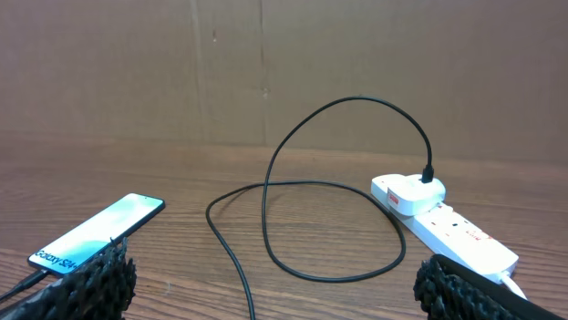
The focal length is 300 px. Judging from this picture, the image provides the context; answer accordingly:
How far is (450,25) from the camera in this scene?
504 mm

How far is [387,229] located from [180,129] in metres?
0.504

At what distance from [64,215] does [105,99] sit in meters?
0.354

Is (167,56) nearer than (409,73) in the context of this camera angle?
No

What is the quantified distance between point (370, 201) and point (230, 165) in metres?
0.273

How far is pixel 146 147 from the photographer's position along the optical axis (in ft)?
2.197

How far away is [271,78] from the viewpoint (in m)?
0.600

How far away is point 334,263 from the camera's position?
1.117 ft

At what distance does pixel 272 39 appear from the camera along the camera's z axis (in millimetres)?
569

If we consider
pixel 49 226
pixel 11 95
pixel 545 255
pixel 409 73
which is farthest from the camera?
pixel 11 95

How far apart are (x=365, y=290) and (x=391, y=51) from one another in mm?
421

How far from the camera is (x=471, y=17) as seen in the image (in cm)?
49.4

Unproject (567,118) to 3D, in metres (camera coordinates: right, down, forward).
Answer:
(0.504, -0.074, 0.524)

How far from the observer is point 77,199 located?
1.558 ft

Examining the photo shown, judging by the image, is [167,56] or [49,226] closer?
[49,226]

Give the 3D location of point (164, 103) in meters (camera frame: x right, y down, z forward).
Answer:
(-0.270, -0.128, 0.667)

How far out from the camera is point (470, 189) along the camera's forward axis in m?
0.478

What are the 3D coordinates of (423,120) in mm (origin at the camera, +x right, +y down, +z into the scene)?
(271, -76, 574)

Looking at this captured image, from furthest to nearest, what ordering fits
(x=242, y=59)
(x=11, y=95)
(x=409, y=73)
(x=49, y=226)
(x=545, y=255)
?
(x=11, y=95)
(x=242, y=59)
(x=409, y=73)
(x=49, y=226)
(x=545, y=255)

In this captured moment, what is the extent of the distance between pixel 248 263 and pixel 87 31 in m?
0.627

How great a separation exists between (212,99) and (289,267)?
0.427 meters

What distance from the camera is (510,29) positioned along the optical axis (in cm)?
49.0

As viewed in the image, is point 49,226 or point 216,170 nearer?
point 49,226
